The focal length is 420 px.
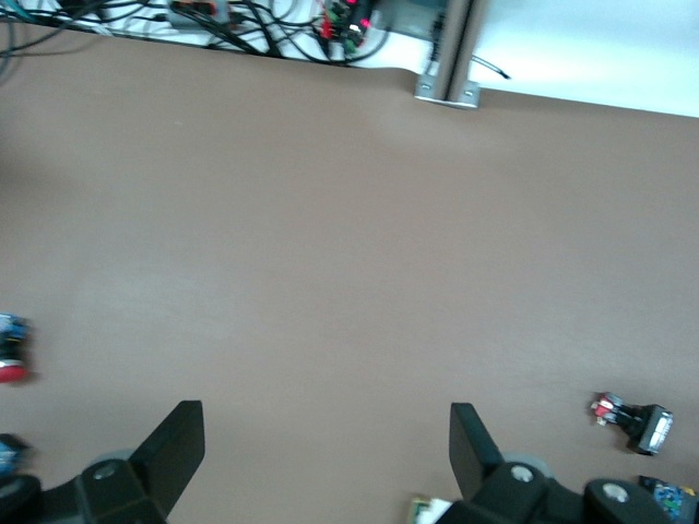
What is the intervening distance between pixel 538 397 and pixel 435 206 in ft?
0.830

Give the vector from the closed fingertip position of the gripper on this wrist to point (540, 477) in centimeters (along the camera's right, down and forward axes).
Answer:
(5.6, -1.0, -6.1)

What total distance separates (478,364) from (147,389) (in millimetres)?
382

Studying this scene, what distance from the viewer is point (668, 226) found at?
51.4 cm

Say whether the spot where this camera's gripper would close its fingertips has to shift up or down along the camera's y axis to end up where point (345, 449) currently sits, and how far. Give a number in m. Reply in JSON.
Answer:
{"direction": "down", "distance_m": 0.138}

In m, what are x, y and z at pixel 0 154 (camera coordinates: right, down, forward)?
(-0.491, -0.156, 0.585)

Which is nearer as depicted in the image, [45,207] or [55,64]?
[45,207]

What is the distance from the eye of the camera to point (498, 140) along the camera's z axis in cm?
55.6

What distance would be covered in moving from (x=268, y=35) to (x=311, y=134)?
7.14 inches

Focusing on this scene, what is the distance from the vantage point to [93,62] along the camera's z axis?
62.1 centimetres

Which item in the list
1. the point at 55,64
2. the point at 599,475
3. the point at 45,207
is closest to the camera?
the point at 599,475

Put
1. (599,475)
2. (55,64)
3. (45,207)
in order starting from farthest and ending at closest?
(55,64) → (45,207) → (599,475)

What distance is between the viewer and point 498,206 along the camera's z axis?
531 millimetres

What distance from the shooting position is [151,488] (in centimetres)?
11.4

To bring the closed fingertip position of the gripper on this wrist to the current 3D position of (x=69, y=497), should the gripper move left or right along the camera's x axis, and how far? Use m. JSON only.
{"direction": "left", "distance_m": 0.058}

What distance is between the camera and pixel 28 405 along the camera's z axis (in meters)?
0.489

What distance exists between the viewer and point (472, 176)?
543 millimetres

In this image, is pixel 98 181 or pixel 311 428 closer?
pixel 311 428

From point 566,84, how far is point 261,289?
19.55 inches

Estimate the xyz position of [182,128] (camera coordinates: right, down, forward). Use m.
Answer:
(-0.235, -0.191, 0.581)

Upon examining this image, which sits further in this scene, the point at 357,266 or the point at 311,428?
the point at 357,266

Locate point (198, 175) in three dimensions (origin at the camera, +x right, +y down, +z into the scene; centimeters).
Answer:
(-20.6, -12.2, 56.1)

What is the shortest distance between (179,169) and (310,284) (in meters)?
0.241

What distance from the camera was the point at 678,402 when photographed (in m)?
0.459

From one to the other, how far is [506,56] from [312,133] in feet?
0.979

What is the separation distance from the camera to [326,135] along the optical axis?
56.8cm

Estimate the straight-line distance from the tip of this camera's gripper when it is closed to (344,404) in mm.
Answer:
324
